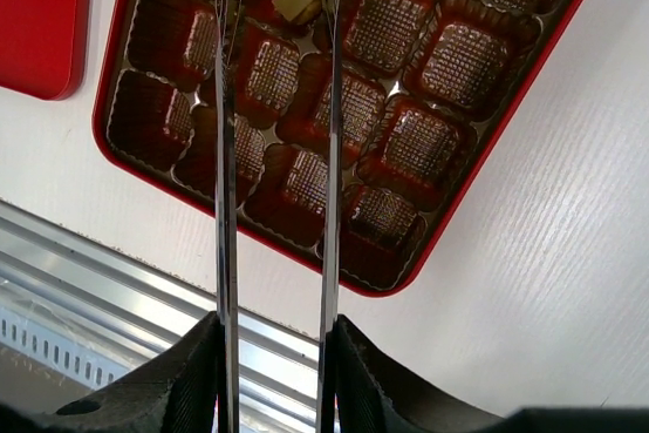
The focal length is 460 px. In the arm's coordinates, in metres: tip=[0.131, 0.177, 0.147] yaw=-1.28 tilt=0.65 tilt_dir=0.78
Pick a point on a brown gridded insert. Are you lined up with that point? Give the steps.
Brown gridded insert: at (459, 46)
Where the gripper would land if it went straight down: (352, 239)
Offset right in the picture: about 0.046 m
Offset up in the picture: about 0.098 m
Picture right, in the arm's axes = (cos(yaw), sin(yaw)) = (cos(-1.28), sin(-1.28)) = (0.287, -0.958)
Picture up, in the arm's axes = (-sin(yaw), cos(yaw)) = (0.958, 0.287)
Move = offset right * picture right + offset up * picture up = 0.046 * (0.287, -0.958) + 0.098 * (0.958, 0.287) = (0.107, -0.016) m
Goal = tip + move = (0.131, 0.177) + (0.107, -0.016) = (0.238, 0.161) m
Length of the move = sqrt(0.107^2 + (-0.016)^2) = 0.108 m
Lined up (within 0.02 m)? 0.108 >= 0.02, so no
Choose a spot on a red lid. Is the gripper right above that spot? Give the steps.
Red lid: at (16, 39)
Where the gripper would land if it went straight down: (352, 239)
Offset right in the picture: about -0.230 m
Offset up in the picture: about 0.114 m
Picture right, in the arm's axes = (cos(yaw), sin(yaw)) = (cos(-1.28), sin(-1.28)) = (0.287, -0.958)
Picture up, in the arm's axes = (-sin(yaw), cos(yaw)) = (0.958, 0.287)
Move = offset right * picture right + offset up * picture up = -0.230 * (0.287, -0.958) + 0.114 * (0.958, 0.287) = (0.043, 0.253) m
Goal = tip + move = (0.131, 0.177) + (0.043, 0.253) = (0.174, 0.430) m
Length of the move = sqrt(0.043^2 + 0.253^2) = 0.257 m
Lined up (within 0.02 m)? 0.257 >= 0.02, so no
